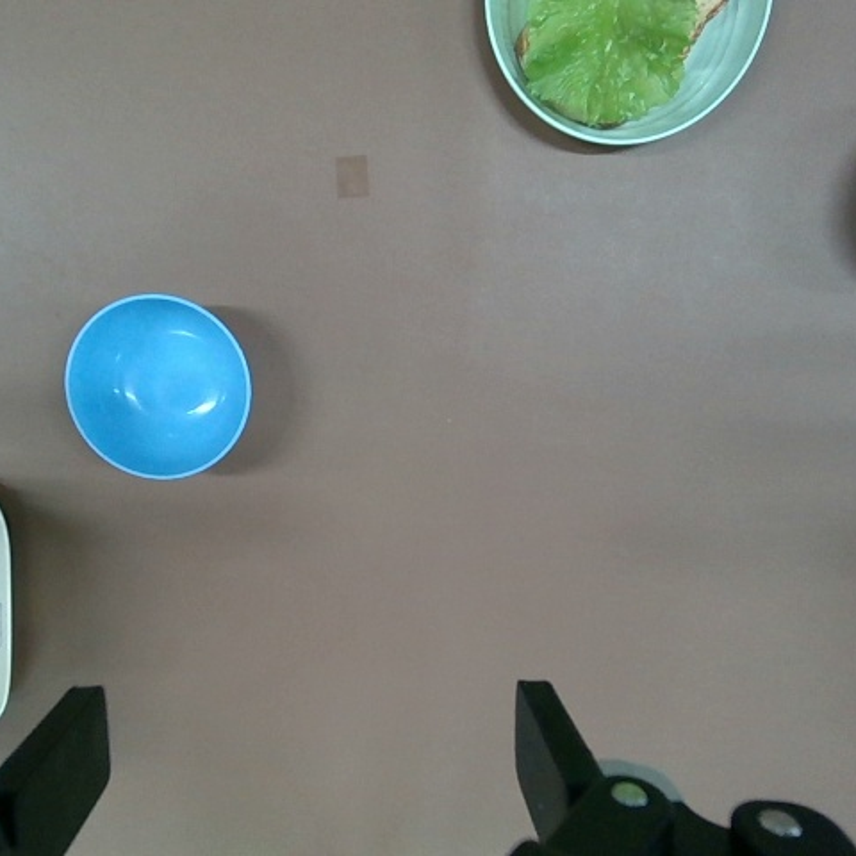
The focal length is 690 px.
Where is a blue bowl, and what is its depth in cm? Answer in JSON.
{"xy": [157, 378], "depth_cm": 54.5}
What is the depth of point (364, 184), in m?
0.52
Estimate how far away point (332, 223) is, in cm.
52.8
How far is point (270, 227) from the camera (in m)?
0.53
